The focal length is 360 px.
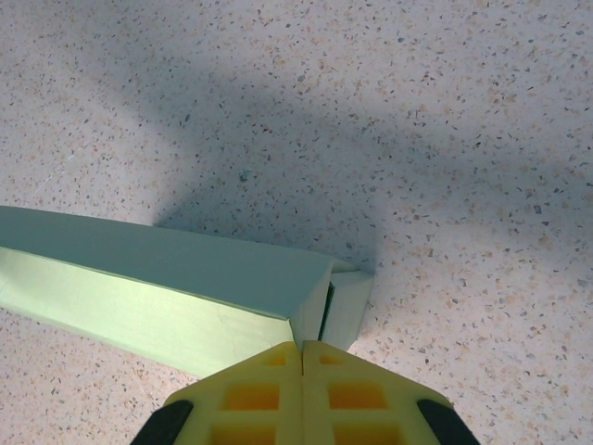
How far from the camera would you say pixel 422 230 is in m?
0.199

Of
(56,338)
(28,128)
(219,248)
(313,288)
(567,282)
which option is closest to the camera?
(313,288)

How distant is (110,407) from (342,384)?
24.9cm

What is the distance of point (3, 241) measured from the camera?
13.9 cm

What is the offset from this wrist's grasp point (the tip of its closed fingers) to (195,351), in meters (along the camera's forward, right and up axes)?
(0.020, -0.034, -0.005)

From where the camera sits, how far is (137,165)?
0.265m

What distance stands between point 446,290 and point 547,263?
50 millimetres

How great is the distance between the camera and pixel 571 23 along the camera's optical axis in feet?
0.607

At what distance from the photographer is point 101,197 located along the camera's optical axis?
273 mm

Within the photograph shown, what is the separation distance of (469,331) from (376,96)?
14.0 cm

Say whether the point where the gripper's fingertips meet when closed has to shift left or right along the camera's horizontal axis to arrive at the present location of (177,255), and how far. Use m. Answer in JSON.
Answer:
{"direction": "left", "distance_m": 0.042}

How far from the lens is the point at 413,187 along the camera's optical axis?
20.2cm

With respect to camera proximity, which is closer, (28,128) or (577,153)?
(577,153)

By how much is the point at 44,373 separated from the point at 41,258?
206 millimetres

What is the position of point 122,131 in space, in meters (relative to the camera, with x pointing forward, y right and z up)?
(0.273, -0.132, 0.072)

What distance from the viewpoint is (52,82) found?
0.991 feet

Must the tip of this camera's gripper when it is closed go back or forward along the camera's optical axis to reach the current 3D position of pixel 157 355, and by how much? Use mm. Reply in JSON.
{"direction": "forward", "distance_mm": 29}

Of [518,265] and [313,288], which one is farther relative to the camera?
[518,265]

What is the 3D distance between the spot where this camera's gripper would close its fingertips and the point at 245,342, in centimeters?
1.9

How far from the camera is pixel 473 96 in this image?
19.7 cm

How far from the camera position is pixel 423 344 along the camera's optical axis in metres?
0.193

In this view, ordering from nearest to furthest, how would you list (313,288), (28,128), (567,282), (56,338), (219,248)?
1. (313,288)
2. (219,248)
3. (567,282)
4. (56,338)
5. (28,128)

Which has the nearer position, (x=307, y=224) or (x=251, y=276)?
(x=251, y=276)

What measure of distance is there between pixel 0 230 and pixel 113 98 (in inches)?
6.59

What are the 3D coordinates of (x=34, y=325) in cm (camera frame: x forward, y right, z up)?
(28.2, -20.7, -7.8)

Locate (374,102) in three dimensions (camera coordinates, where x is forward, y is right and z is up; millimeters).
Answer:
(214, 45, 73)

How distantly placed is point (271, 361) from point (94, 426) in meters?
0.250
